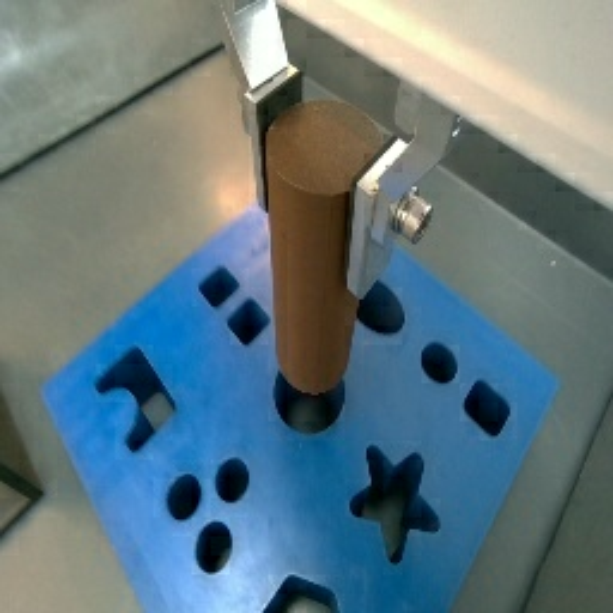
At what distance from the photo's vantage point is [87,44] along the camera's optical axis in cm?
45.1

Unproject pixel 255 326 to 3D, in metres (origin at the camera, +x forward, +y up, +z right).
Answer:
(0.277, -0.011, -0.033)

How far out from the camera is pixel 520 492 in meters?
0.25

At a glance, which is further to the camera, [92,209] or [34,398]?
[92,209]

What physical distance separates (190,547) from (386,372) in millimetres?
134

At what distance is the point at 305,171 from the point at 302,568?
14.7 cm

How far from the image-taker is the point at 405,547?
189mm

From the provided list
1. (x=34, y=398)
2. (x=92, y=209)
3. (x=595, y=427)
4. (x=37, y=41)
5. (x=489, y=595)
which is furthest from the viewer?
(x=37, y=41)

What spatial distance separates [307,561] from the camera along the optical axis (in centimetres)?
18.7

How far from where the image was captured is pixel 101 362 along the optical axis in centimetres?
24.3

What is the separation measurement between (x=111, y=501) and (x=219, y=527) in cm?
6.0

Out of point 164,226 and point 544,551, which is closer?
point 544,551

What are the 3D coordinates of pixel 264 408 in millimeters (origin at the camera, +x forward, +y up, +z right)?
(226, -46, -21)

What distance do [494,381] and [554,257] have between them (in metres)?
0.17

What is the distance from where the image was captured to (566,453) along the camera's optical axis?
0.856ft

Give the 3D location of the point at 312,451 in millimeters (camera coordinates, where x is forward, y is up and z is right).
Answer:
(213, -62, 7)

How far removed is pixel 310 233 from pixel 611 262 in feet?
1.10

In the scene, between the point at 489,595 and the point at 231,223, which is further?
the point at 231,223

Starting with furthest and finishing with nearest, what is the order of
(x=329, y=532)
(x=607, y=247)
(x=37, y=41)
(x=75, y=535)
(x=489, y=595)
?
(x=37, y=41), (x=607, y=247), (x=75, y=535), (x=489, y=595), (x=329, y=532)

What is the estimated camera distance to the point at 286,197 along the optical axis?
0.12 metres

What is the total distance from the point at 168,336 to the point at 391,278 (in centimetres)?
15.8

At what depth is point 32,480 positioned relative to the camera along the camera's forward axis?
261 mm

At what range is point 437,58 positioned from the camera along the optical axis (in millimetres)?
76
